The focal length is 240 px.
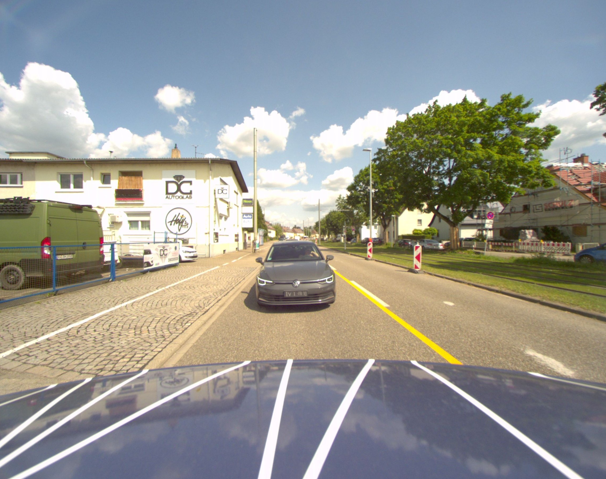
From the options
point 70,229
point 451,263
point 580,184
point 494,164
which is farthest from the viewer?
point 580,184

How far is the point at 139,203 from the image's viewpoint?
17.1 m

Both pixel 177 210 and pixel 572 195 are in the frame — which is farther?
pixel 572 195

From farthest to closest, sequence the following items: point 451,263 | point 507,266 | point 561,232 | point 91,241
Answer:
point 561,232 > point 451,263 > point 507,266 > point 91,241

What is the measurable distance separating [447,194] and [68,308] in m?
27.0

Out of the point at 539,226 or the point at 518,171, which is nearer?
the point at 518,171

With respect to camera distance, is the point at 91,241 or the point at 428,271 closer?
the point at 91,241

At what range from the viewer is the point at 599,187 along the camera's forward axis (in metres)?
25.3

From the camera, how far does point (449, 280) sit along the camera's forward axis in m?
9.16

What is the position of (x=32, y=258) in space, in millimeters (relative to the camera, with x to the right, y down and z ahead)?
(-7419, 525, 6193)

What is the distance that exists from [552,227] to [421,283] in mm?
29384

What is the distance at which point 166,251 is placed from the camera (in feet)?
36.0

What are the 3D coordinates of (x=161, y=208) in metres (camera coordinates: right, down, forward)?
(-10.55, -2.32, 17.33)

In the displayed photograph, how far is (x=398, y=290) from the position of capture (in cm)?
744

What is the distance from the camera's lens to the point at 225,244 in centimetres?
2066

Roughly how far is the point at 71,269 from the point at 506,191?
34.8 m

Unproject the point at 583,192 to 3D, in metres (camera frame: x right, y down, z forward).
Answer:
(28.03, -4.70, 25.78)

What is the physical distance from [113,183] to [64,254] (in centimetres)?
1324

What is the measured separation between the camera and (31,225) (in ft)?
20.3

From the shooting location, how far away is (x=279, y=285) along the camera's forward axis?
15.9ft

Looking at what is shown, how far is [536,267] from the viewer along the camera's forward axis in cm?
1356

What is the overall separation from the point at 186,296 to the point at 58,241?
13.7 feet

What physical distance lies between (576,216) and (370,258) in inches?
1001
